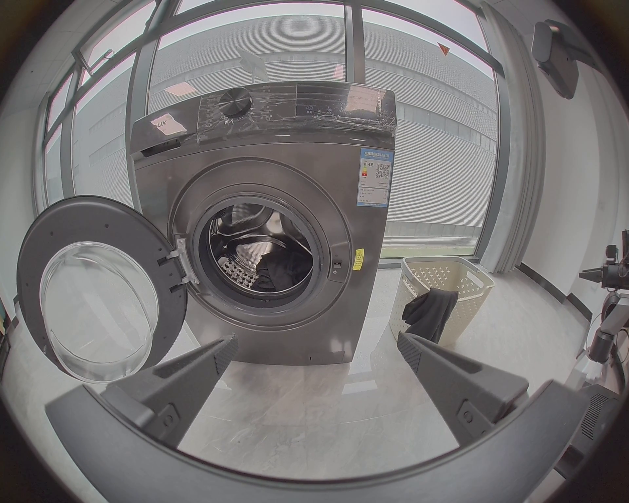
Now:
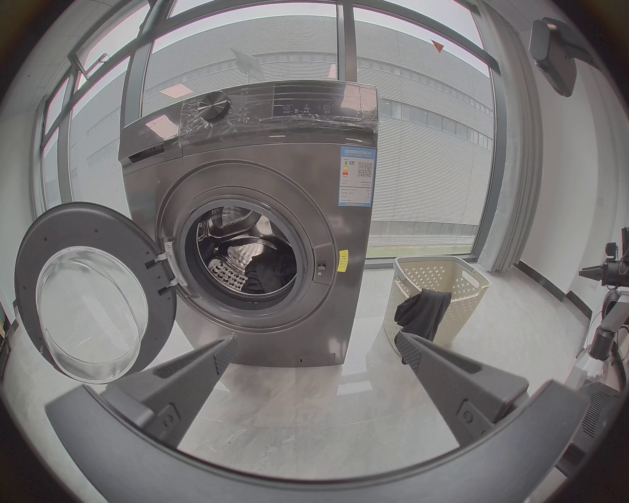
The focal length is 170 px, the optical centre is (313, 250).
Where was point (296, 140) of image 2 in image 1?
[318, 141]
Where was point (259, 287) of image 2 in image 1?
[271, 285]
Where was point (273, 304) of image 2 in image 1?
[287, 302]
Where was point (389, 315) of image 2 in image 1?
[396, 314]
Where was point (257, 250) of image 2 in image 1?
[265, 248]
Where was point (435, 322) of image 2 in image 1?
[442, 321]
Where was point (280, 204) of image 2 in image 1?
[299, 202]
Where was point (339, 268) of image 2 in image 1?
[354, 267]
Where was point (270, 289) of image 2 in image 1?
[282, 287]
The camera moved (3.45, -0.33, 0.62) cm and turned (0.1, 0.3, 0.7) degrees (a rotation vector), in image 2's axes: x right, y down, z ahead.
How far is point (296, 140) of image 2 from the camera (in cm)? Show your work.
In image 1: (318, 141)
Lens distortion: too large to triangulate
Depth ≈ 26.2 cm
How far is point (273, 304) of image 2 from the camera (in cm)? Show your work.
In image 1: (287, 302)
Lens distortion: small
Without the rotation = (287, 302) rotated by (-0.1, -0.3, -0.7) degrees = (287, 303)
Shift in x = 287 - 273 = 14 px
Pixels from centre = 287 - 313 = -26 px
Depth = (focal length × move right - pixels from centre × move ahead) / shift = (170 × 3.45 - (-26) × 0.62) / 14 = (586.5 - (-16.12)) / 14 = 602.62 / 14 = 43.0 cm
